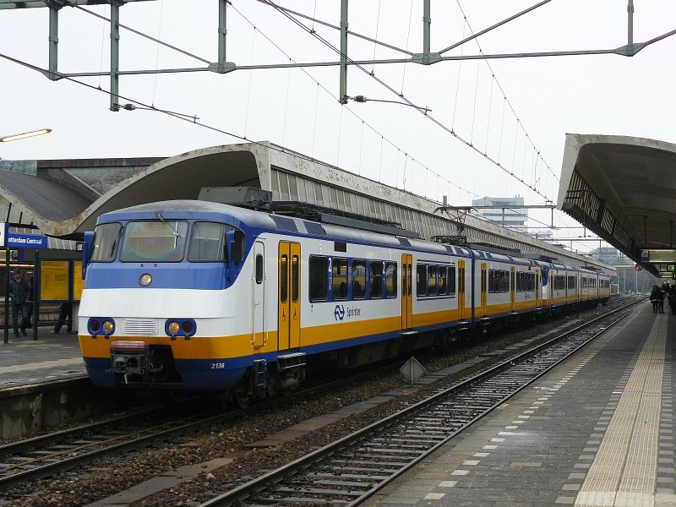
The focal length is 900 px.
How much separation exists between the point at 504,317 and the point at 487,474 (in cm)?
2311

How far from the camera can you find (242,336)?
12195mm

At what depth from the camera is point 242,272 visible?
12.2m

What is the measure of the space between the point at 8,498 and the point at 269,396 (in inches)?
256

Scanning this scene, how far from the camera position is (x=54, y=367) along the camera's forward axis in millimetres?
15477

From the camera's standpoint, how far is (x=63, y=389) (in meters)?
13.1

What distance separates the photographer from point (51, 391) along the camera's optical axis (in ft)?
42.0

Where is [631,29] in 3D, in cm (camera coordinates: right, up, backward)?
(443, 339, -1363)

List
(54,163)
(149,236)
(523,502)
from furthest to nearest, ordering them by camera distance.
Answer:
(54,163), (149,236), (523,502)

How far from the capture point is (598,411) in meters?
13.2

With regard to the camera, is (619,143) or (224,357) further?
(619,143)

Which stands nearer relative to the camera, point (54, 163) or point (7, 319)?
point (7, 319)

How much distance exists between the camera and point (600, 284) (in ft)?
238

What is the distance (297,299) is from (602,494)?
22.8 ft

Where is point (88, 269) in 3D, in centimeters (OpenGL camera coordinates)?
(-347, -22, -1256)

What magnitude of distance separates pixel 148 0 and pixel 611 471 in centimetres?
1076

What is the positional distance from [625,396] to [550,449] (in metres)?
4.97

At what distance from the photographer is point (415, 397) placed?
15.6 meters

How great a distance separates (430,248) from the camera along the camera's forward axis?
2209 centimetres

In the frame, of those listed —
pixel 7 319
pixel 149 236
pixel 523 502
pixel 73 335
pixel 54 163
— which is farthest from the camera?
pixel 54 163

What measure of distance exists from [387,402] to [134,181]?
1221 cm

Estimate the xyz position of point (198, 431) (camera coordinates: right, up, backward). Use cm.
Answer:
(-187, -240, -1217)
